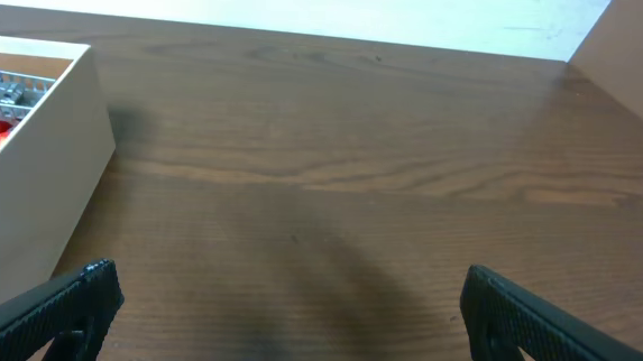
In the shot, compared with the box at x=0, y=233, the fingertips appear lower.
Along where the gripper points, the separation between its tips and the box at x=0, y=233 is 8.1 cm.
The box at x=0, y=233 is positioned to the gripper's left.
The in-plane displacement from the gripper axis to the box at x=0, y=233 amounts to 14.8 cm left and 4.3 cm down.
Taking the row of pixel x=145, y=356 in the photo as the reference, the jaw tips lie above it.
